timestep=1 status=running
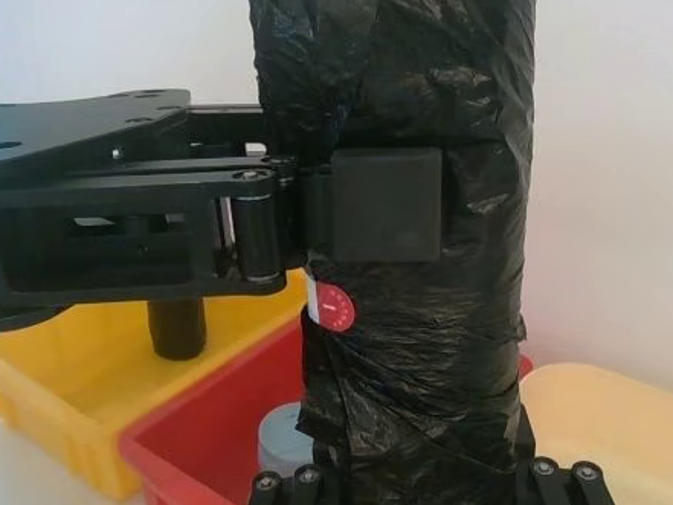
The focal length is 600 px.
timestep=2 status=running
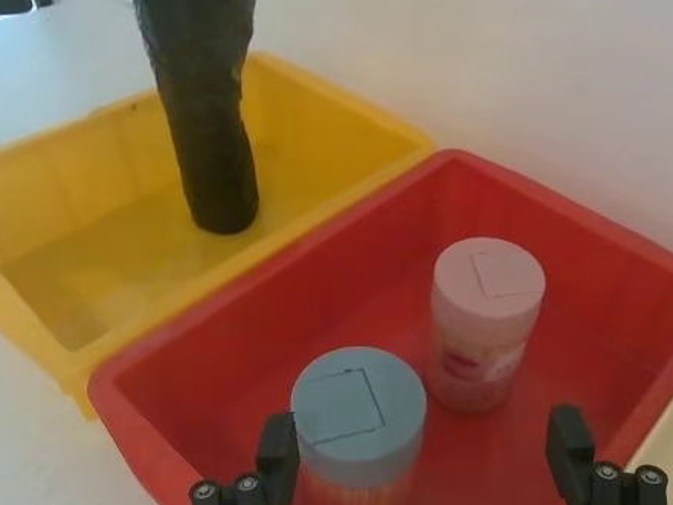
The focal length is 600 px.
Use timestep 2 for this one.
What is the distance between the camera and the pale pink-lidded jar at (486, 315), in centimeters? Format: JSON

{"estimate_cm": 23.4}

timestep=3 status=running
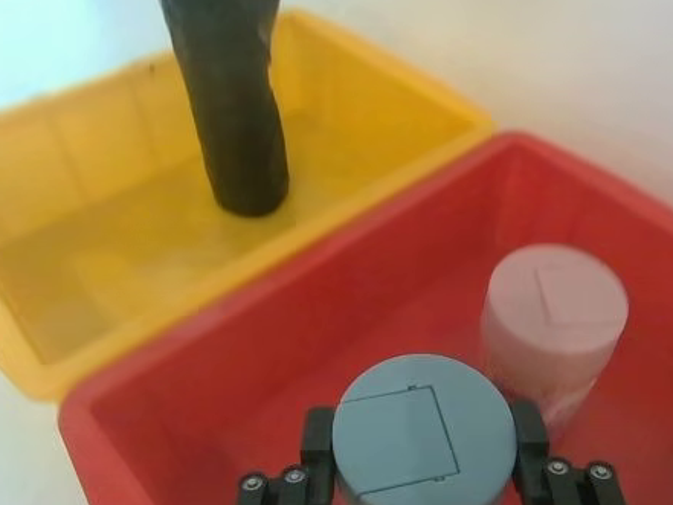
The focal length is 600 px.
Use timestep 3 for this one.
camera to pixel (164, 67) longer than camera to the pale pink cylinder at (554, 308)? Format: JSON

{"estimate": true}

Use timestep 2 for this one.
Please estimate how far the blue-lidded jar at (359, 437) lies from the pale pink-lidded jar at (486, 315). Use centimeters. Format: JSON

{"estimate_cm": 7.6}

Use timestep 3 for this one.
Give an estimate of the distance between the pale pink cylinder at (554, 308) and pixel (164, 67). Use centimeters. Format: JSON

{"estimate_cm": 24.2}

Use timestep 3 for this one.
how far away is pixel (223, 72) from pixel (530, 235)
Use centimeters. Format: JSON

{"estimate_cm": 15.0}

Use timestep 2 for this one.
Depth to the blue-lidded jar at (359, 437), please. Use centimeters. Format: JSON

{"estimate_cm": 19.0}

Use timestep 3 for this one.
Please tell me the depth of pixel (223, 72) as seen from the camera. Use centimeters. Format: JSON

{"estimate_cm": 25.3}

